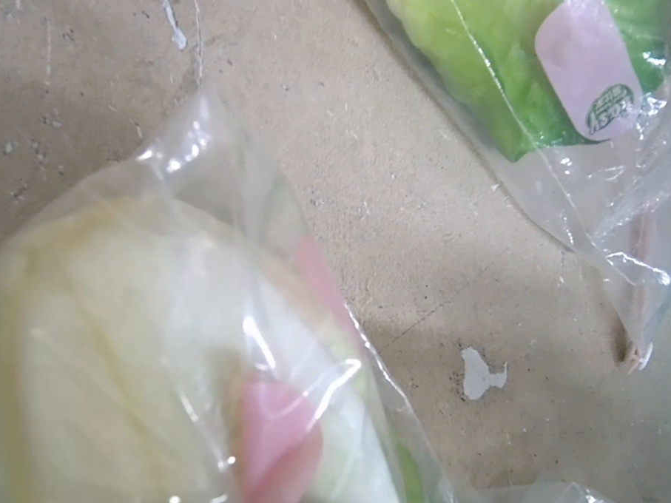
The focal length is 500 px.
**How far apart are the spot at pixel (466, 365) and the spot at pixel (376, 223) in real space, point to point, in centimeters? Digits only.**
6.9

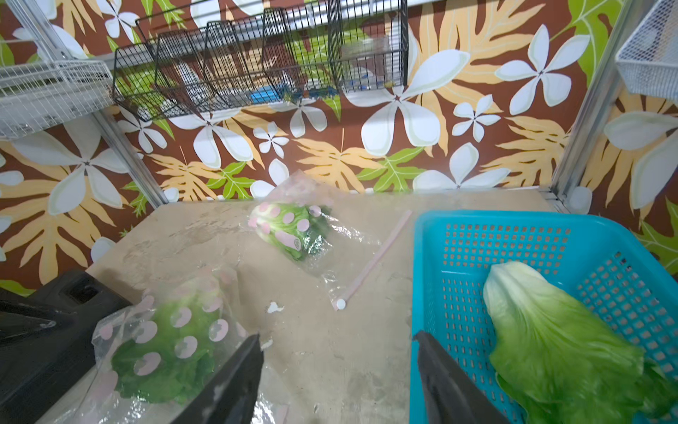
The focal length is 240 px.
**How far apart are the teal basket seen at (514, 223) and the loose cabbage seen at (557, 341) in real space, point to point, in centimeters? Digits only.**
16.7

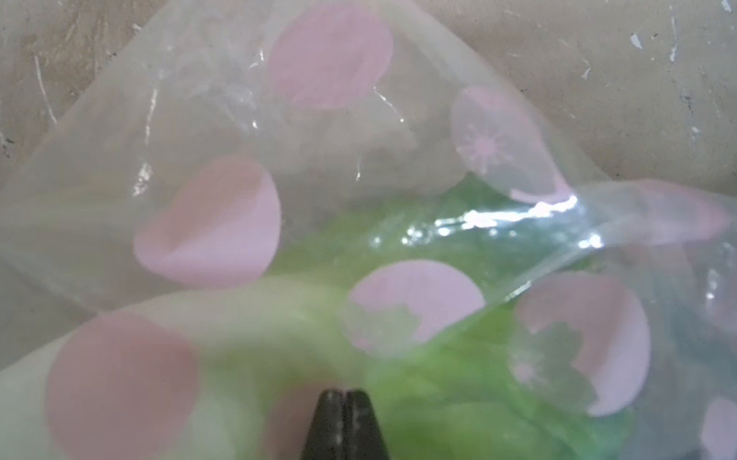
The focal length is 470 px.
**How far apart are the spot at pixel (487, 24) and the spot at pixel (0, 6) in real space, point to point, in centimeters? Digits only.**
18.6

